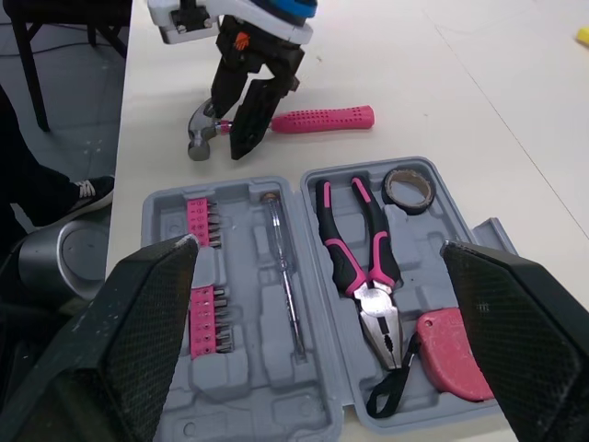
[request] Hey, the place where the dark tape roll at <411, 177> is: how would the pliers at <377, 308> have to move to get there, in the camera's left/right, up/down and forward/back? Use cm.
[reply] right by 4.4 cm, up by 9.7 cm, forward by 6.4 cm
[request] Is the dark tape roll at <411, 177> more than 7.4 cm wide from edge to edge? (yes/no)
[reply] no
